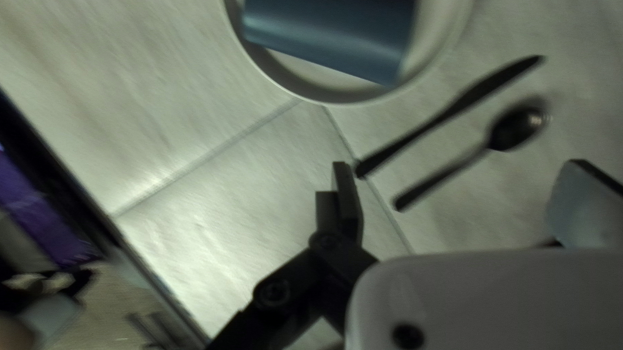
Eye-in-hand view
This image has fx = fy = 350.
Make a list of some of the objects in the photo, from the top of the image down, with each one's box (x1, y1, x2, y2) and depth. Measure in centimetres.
white plate: [223, 0, 473, 105], 36.2 cm
black spoon: [355, 55, 544, 179], 38.3 cm
black spoon: [394, 107, 545, 212], 37.7 cm
purple cloth: [0, 150, 96, 268], 45.1 cm

